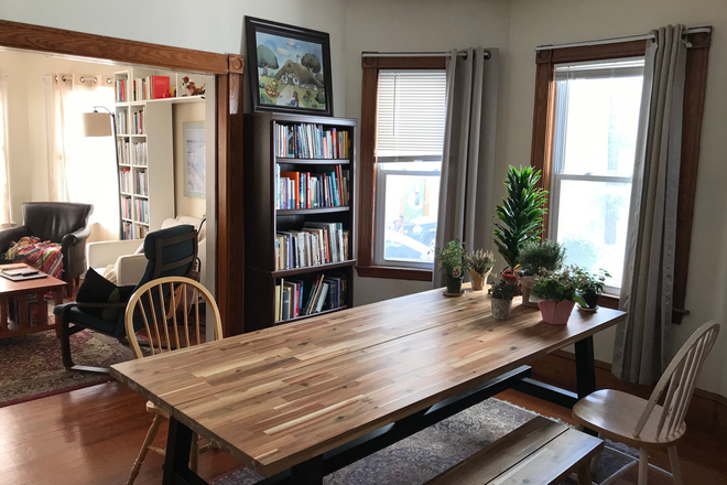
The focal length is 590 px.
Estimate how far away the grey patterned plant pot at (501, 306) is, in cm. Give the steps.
Edges: (500, 298), (500, 319)
True size ≈ 9.6 cm
Apparent size = 319 - 298 = 21 px
Distance from the camera = focal length * true size / apparent size = 590 * 9.6 / 21 = 269.7 cm
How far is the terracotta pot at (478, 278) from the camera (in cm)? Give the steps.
Edges: (468, 271), (490, 271)
True size ≈ 12.4 cm
Apparent size = 490 - 468 = 22 px
Distance from the camera = focal length * true size / apparent size = 590 * 12.4 / 22 = 332.5 cm
